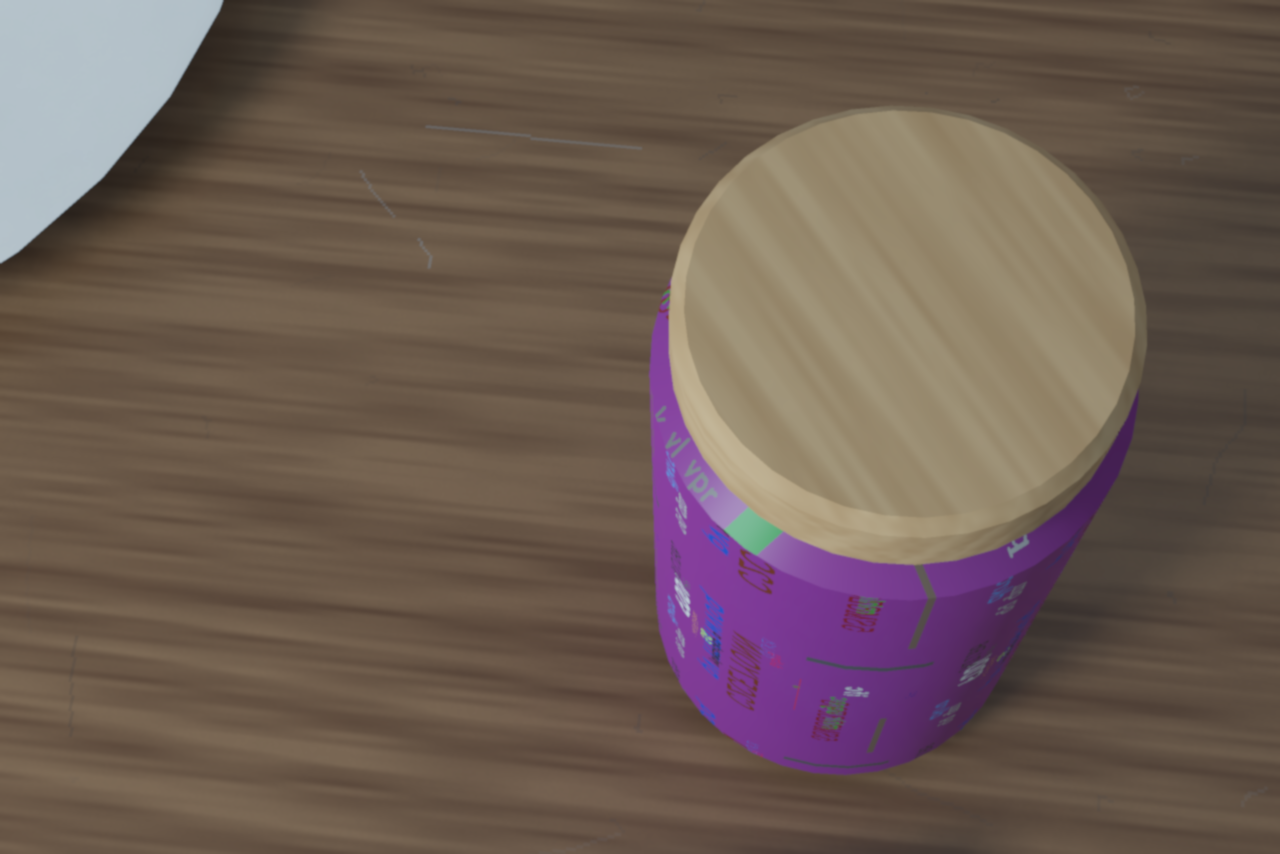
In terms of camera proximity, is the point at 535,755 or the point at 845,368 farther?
the point at 535,755

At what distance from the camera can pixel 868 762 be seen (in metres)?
0.362

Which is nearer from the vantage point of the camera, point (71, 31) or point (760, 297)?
point (760, 297)

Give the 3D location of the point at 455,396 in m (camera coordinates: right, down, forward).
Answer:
(-0.038, -0.006, 0.407)

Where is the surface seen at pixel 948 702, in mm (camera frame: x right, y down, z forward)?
(52, 46, 334)

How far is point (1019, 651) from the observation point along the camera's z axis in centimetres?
38.5

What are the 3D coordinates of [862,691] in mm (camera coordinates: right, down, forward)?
(35, 42, 314)

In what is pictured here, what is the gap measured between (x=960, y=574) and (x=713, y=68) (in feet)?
0.645

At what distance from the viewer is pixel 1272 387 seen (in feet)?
1.328

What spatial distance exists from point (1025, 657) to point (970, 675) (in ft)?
0.219

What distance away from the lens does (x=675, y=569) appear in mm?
319

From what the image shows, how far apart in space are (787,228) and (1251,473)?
0.558ft

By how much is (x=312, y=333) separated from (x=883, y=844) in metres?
0.155

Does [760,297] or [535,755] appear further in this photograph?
[535,755]

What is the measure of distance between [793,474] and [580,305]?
16.7 centimetres

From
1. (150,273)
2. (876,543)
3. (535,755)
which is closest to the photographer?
(876,543)

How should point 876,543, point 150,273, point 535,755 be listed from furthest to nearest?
1. point 150,273
2. point 535,755
3. point 876,543

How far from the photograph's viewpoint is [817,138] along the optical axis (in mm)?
272

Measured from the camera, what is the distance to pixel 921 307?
0.262 m

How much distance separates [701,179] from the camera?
0.425m

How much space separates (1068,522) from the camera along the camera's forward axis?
270mm

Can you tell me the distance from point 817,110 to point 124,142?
0.481 feet

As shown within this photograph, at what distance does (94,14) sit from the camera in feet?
1.407
